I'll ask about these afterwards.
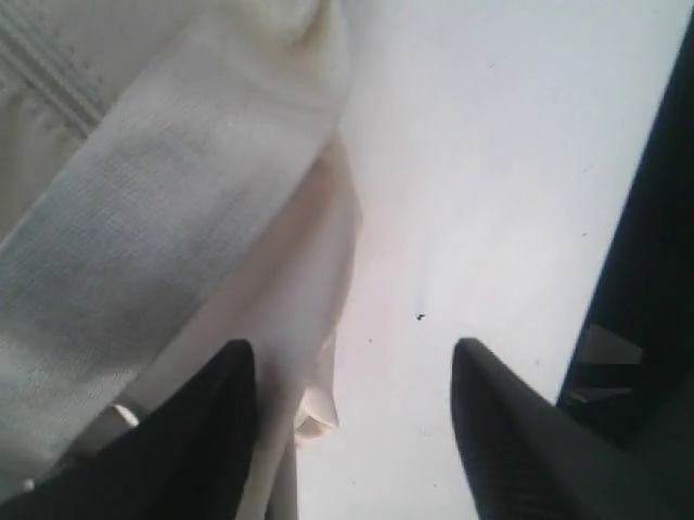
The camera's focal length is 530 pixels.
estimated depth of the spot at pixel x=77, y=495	64mm
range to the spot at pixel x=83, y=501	62mm
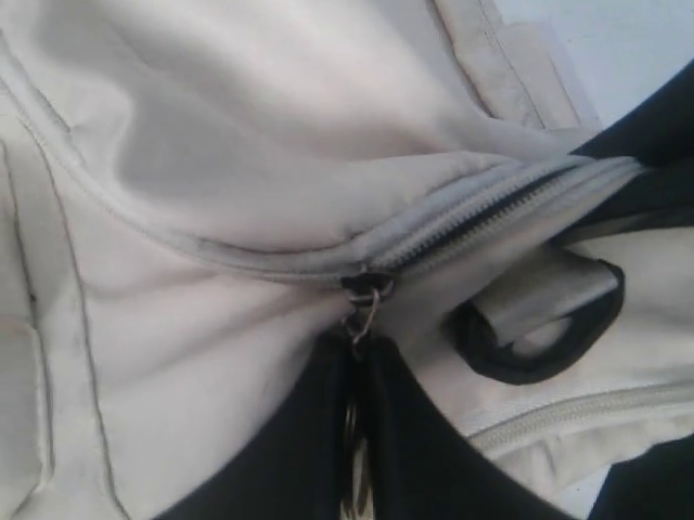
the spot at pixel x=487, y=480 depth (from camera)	67mm
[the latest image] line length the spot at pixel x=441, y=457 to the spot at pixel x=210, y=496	30mm
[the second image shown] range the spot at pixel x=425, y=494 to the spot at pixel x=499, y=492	9mm
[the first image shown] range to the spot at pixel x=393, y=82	189mm
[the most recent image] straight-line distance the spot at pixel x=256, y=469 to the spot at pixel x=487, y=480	29mm
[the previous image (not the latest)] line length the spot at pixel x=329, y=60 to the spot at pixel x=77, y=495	144mm
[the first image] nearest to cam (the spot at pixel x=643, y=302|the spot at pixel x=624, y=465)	the spot at pixel x=624, y=465
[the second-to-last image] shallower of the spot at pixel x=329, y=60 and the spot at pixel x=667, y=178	the spot at pixel x=329, y=60
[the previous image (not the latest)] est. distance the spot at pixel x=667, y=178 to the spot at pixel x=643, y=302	58mm
